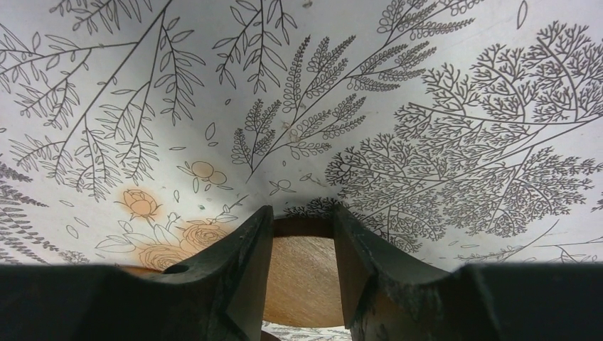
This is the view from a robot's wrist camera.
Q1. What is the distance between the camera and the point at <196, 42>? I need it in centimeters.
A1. 9.9cm.

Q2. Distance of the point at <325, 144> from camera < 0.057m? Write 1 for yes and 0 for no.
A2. 0

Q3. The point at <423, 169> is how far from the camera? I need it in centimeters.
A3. 13.0cm.

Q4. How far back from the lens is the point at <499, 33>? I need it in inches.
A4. 3.6in.

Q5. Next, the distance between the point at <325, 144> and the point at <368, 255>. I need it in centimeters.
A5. 5.3cm.

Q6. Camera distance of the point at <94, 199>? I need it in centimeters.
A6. 15.3cm.

